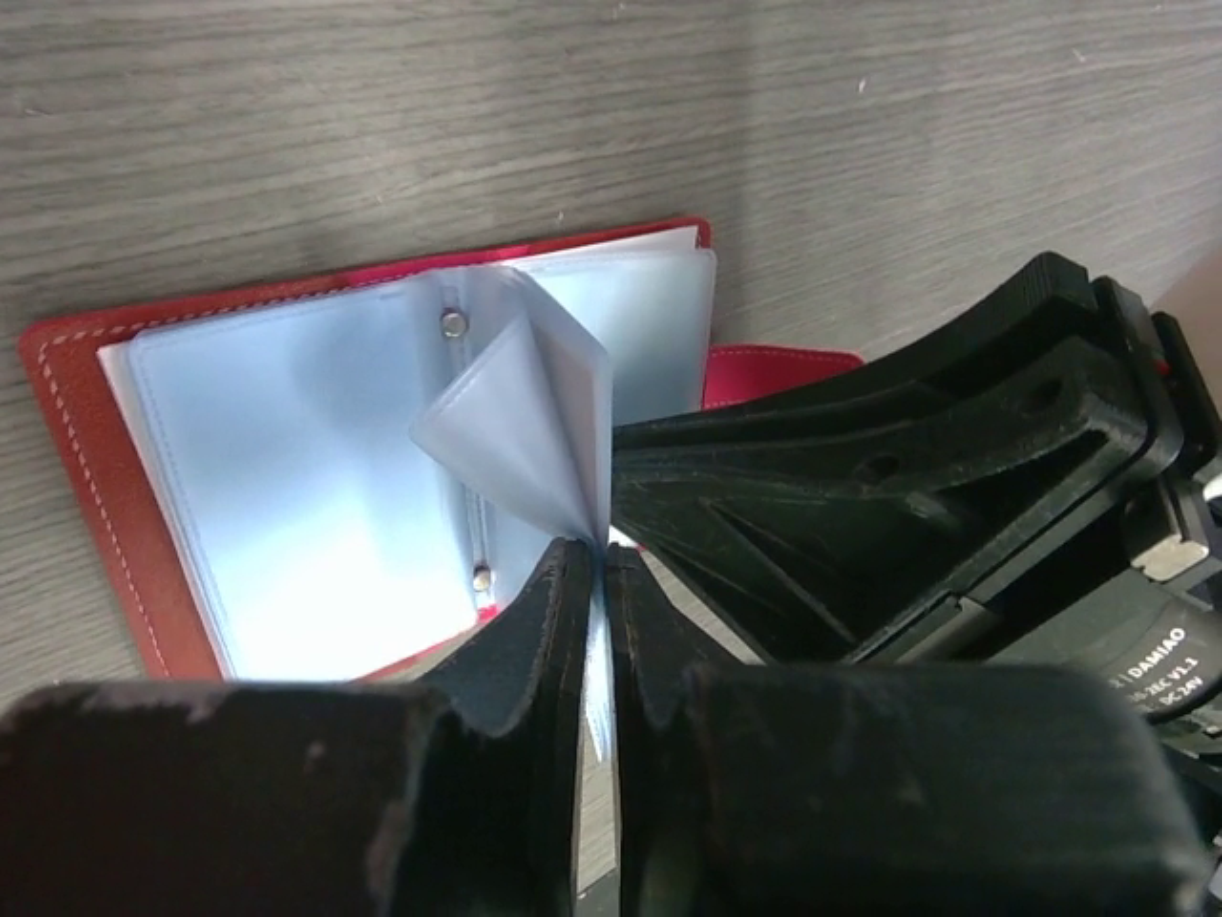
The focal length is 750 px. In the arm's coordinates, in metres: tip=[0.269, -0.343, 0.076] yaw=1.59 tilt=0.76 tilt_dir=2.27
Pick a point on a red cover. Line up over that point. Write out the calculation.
Red cover: at (58, 348)
Where the gripper would land: (462, 457)
Offset right in the image ~ -0.076 m
Offset up in the image ~ 0.041 m
Image right, in the arm's axes = (cos(yaw), sin(yaw)) = (cos(1.59), sin(1.59)) = (-0.019, 1.000)
Image up, in the arm's axes = (-sin(yaw), cos(yaw)) = (-1.000, -0.019)
Move = offset right * image right + offset up * image up = -0.076 * (-0.019, 1.000) + 0.041 * (-1.000, -0.019) = (-0.040, -0.077) m
Goal = tip + move = (0.269, -0.343) + (-0.040, -0.077) = (0.229, -0.420) m
Length of the move = sqrt((-0.040)**2 + (-0.077)**2) = 0.087 m
Lined up to begin with (within 0.02 m)? 0.087 >= 0.02, so no
